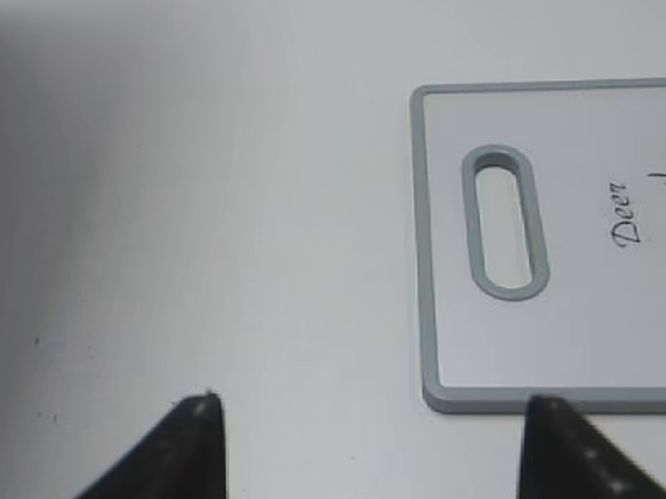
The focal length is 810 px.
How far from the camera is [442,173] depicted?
476 millimetres

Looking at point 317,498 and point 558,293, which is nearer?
point 317,498

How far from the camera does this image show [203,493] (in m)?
0.106

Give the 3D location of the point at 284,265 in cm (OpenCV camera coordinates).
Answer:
(-2.7, 0.9, 44.6)

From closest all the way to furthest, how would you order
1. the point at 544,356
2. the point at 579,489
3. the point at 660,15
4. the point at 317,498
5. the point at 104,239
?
1. the point at 579,489
2. the point at 317,498
3. the point at 544,356
4. the point at 104,239
5. the point at 660,15

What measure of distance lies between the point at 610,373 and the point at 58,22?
46.3cm

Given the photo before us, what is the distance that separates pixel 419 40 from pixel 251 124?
0.455 ft

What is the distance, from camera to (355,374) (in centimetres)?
39.9

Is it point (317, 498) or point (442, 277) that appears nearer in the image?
point (317, 498)

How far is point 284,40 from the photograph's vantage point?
22.69 inches

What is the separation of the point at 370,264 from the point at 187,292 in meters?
0.100

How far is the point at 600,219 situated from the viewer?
1.454ft

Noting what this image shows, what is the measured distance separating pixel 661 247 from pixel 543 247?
62 mm

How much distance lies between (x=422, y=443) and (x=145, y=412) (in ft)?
0.438

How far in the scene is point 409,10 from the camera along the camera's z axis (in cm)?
58.8

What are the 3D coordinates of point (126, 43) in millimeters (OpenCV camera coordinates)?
(-148, -148, 586)

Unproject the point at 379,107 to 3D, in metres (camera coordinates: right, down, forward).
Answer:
(0.031, -0.092, 0.523)

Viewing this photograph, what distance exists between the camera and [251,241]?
1.505ft

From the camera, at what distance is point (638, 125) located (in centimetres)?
48.8

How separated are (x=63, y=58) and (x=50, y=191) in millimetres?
133

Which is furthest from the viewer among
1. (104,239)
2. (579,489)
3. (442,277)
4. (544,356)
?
(104,239)

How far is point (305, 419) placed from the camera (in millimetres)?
386
